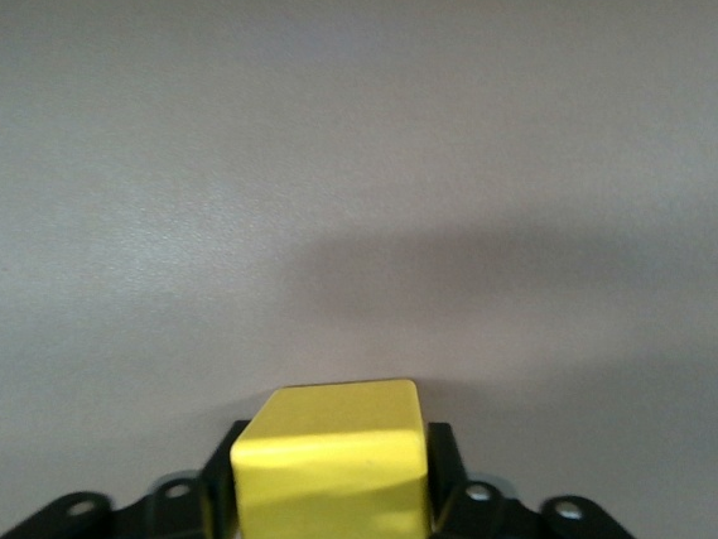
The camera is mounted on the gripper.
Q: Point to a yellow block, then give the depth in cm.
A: x=331, y=465, 12.0 cm
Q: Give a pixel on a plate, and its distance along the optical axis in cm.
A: This image doesn't seem to have a plate in it.
